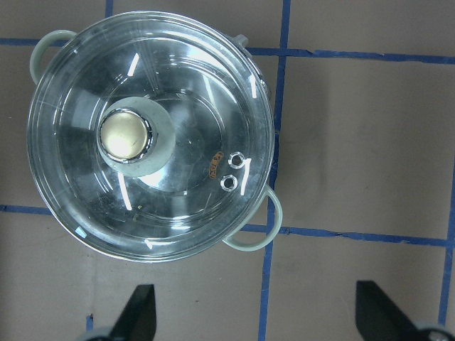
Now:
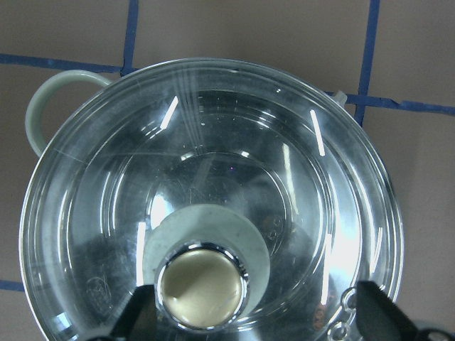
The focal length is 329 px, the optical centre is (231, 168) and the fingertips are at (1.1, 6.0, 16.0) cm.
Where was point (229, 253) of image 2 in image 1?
[143, 117]
